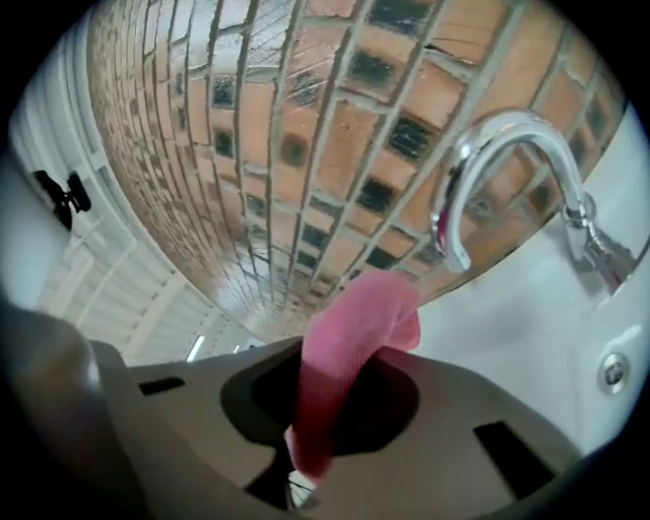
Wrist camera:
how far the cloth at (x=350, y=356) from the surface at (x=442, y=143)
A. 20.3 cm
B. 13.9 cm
A. 20.3 cm
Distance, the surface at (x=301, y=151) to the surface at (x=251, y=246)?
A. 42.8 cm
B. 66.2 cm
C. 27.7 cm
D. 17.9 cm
C. 27.7 cm
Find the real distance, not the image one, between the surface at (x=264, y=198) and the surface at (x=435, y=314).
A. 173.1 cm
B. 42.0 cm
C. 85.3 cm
B. 42.0 cm
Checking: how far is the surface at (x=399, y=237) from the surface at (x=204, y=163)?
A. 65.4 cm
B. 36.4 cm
B. 36.4 cm
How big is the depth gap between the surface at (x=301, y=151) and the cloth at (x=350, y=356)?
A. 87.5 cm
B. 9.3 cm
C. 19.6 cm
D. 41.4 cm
B. 9.3 cm
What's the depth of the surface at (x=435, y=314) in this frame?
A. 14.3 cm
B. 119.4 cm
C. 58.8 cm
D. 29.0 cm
D. 29.0 cm
